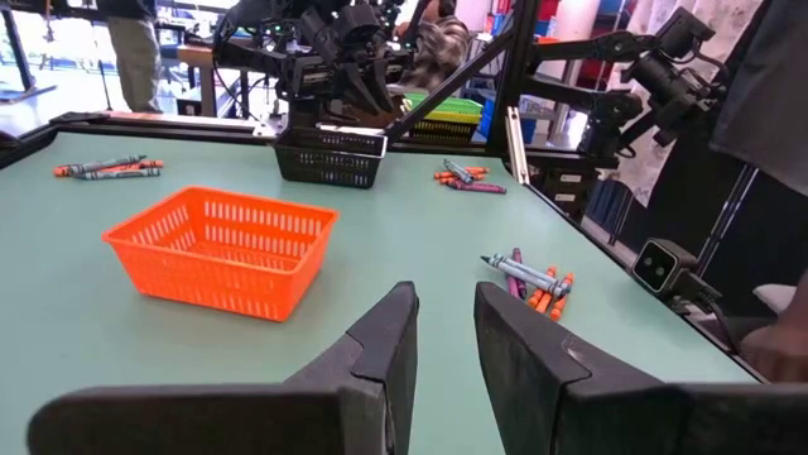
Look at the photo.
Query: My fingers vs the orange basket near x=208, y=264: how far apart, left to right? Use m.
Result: That's 0.153 m left.
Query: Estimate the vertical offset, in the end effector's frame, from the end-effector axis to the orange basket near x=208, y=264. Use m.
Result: Move the gripper 0.065 m down.
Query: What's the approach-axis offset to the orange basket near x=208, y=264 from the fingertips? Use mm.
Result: 168 mm in the pointing direction.
